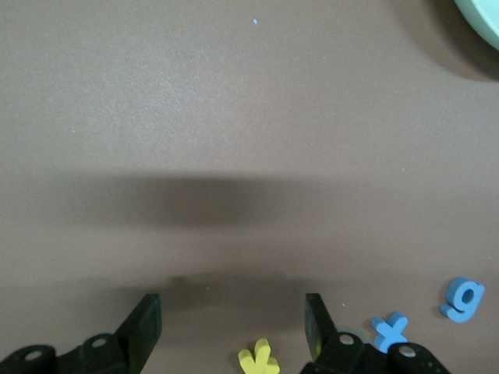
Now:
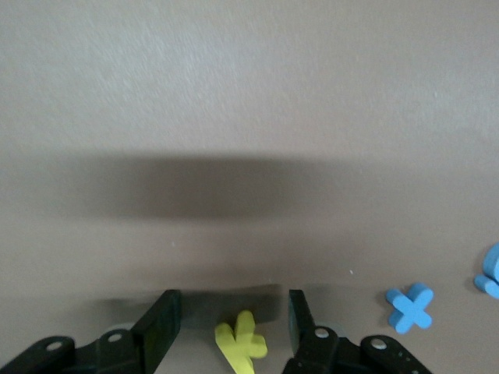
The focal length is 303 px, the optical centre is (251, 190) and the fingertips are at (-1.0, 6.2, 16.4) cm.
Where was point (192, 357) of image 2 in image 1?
out of view
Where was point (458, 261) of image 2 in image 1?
[426, 292]
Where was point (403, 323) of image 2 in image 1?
[385, 344]
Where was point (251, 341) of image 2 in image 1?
[267, 363]
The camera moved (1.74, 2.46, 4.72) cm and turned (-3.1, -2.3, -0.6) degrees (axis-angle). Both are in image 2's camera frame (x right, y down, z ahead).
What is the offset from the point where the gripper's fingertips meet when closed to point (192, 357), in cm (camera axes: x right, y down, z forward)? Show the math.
Match in image 1: out of view, so can't triangulate
Estimated depth ≈ 15.8 cm
Right of the camera = (x − centre x) × depth ÷ focal length = (192 − 251) × 15.8 ÷ 303 = -3.1 cm
Down from the camera = (y − centre y) × depth ÷ focal length = (357 − 190) × 15.8 ÷ 303 = 8.7 cm
Offset = (right, down, depth) − fingertips = (-3.1, 8.7, 15.8) − (-1.0, 6.2, 16.4) = (-2.1, 2.5, -0.6) cm
Between the fingers? no
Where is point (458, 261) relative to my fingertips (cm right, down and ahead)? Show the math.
Match in image 1: (426, 292)
Lens distortion: small
Corrected for the turn = (426, 292) rotated by (3.1, 2.3, 0.6) degrees = (438, 278)
Shift in x = 438 − 458 = -20 px
Pixels from centre = 438 − 251 = 187 px
Depth = (focal length × move right − pixels from centre × move ahead) ÷ shift = (303 × 1.74 − 187 × 4.72) ÷ (-20) = (527.22 − 882.64) ÷ (-20) = -355.42 ÷ (-20) = 17.8 cm
Right of the camera = (x − centre x) × depth ÷ focal length = (458 − 251) × 17.8 ÷ 303 = 12.2 cm
Down from the camera = (y − centre y) × depth ÷ focal length = (261 − 190) × 17.8 ÷ 303 = 4.2 cm
Offset = (right, down, depth) − fingertips = (12.2, 4.2, 17.8) − (-1.0, 6.2, 16.4) = (13.2, -2.0, 1.4) cm
Between the fingers? no
